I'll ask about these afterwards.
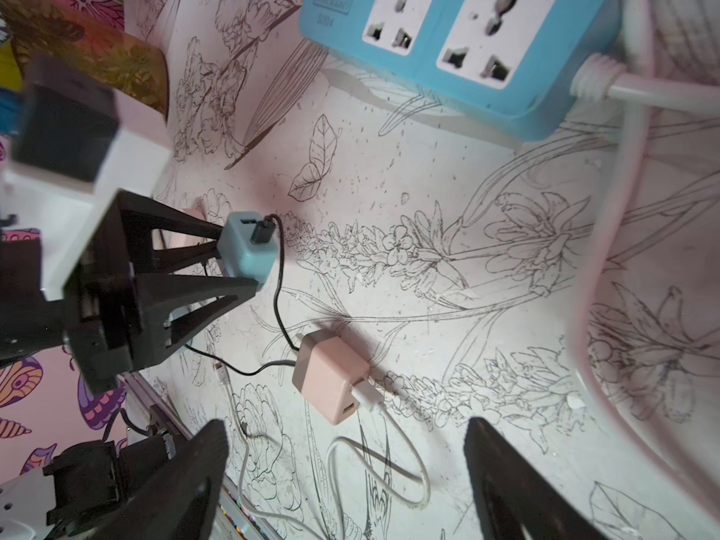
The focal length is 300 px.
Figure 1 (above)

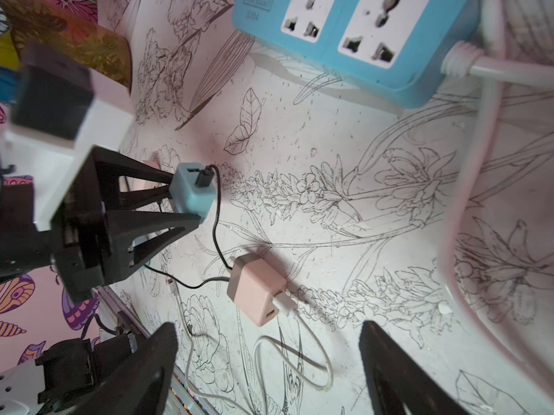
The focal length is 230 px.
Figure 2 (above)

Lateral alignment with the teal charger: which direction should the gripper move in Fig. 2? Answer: left
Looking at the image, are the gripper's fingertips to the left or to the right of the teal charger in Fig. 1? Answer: right
